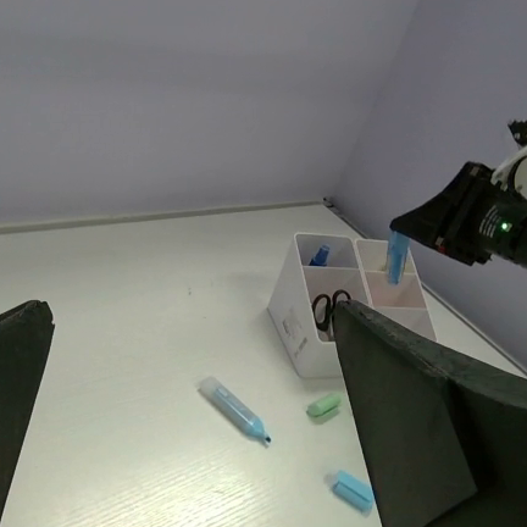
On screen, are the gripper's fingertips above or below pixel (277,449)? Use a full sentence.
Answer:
In the photo, the gripper's fingertips are above pixel (277,449).
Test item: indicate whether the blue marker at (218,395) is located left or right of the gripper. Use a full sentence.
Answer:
With the gripper as reference, the blue marker at (218,395) sits to the right.
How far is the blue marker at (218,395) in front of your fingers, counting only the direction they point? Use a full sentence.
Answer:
The axial distance from the jaws to the blue marker at (218,395) is 143 millimeters.
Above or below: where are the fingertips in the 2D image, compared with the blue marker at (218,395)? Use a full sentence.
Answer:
In the 2D image, the fingertips are above the blue marker at (218,395).
